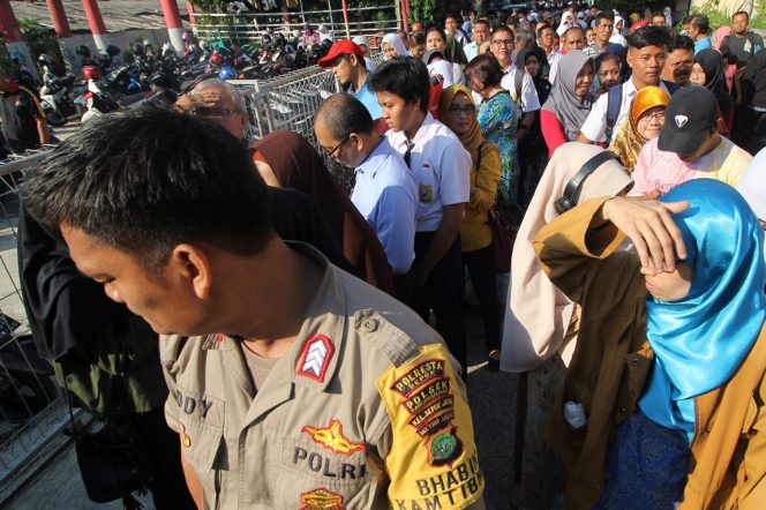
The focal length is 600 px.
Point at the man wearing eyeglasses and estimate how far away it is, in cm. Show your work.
Pixel: (374, 181)
Edges: (337, 94), (411, 299)
Size in the image = √((411 - 337)² + (299 - 94)²) = 218 px
Real size ≈ 66.1 cm
Depth = focal length · real size / size in the image = 600 · 66.1 / 218 = 181.9 cm
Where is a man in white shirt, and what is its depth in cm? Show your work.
Pixel: (434, 193)
Edges: (406, 59), (464, 373)
Size in the image = √((464 - 406)² + (373 - 59)²) = 319 px
Real size ≈ 108.5 cm
Depth = focal length · real size / size in the image = 600 · 108.5 / 319 = 204.1 cm
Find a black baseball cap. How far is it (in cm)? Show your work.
Pixel: (688, 120)
Edges: (669, 151), (706, 89)
Size in the image = √((706 - 669)² + (151 - 89)²) = 72 px
Real size ≈ 21.3 cm
Depth = focal length · real size / size in the image = 600 · 21.3 / 72 = 177.5 cm
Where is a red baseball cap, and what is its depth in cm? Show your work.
Pixel: (340, 51)
Edges: (316, 62), (358, 45)
Size in the image = √((358 - 316)² + (62 - 45)²) = 45 px
Real size ≈ 25.0 cm
Depth = focal length · real size / size in the image = 600 · 25.0 / 45 = 333.3 cm
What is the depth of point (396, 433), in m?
0.99
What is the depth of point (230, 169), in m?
0.94
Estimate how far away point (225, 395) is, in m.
1.09
